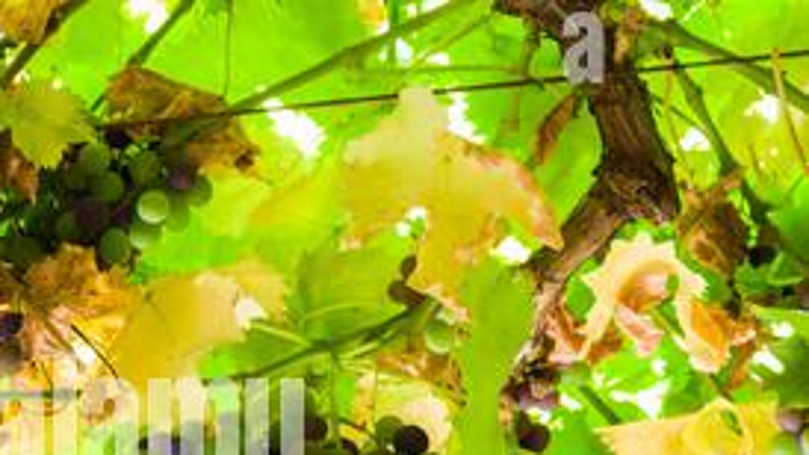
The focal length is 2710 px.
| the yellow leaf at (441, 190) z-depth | 94 cm |
